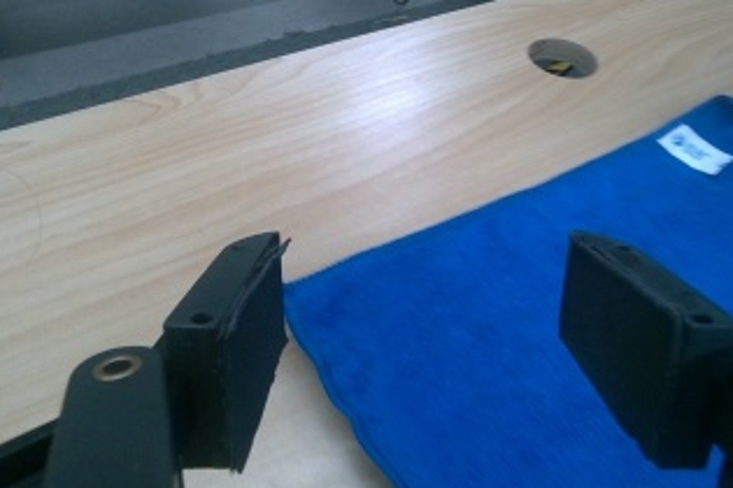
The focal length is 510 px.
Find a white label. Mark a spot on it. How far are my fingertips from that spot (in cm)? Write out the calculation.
Where the fingertips would meet: at (413, 272), depth ≈ 11.4 cm
White label: at (682, 142), depth ≈ 29.4 cm
Forward = object depth - fingertip depth = 29.4 - 11.4 = 18.0 cm
Right of the fingertips ≈ 17.3 cm
Down from the fingertips ≈ -6.4 cm
Distance = sqrt(forward^2 + right^2 + down^2) = sqrt(18.0^2 + 17.3^2 + (-6.4)^2) = 25.8 cm
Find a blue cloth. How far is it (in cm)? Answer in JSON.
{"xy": [422, 319], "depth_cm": 21.6}
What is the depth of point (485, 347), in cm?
21.0
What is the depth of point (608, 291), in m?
0.087
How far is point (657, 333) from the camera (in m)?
0.074
